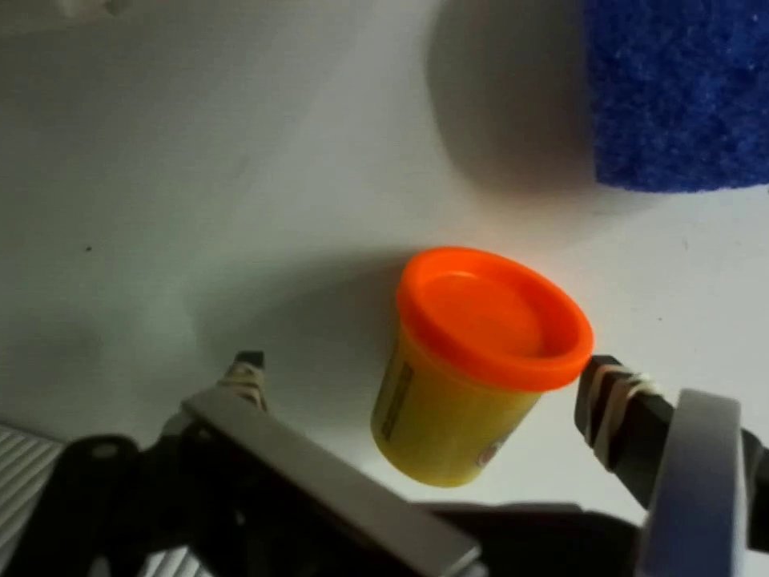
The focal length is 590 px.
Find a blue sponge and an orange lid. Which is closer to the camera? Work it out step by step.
Blue sponge: at (703, 65), depth ≈ 12.1 cm
Orange lid: at (493, 319), depth ≈ 15.3 cm
Comparison: 12.1 < 15.3
Answer: blue sponge
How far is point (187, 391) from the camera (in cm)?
23.0
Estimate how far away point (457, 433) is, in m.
0.15
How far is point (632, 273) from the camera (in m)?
0.17
